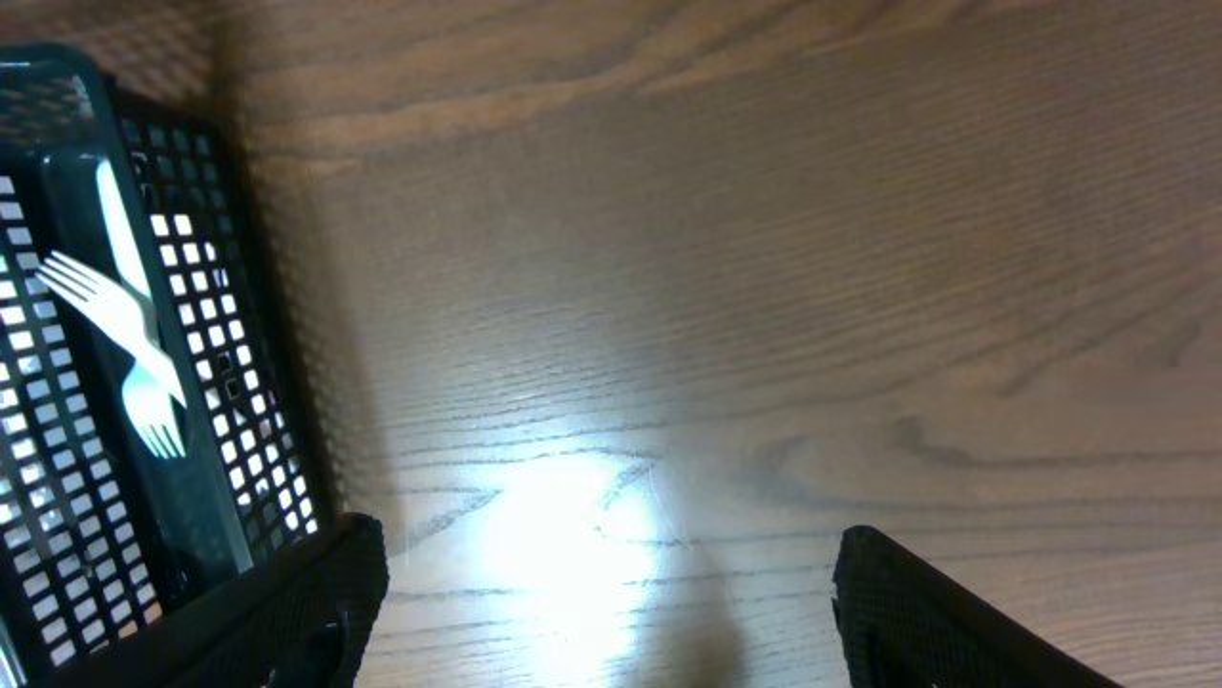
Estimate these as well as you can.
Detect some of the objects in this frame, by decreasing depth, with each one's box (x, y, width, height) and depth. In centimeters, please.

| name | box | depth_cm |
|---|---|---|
| white plastic fork | [95, 159, 90, 302] | 32.1 |
| black plastic basket | [0, 46, 334, 640] | 31.8 |
| white plastic knife | [95, 159, 90, 248] | 31.0 |
| white plastic fork | [36, 250, 149, 157] | 30.9 |

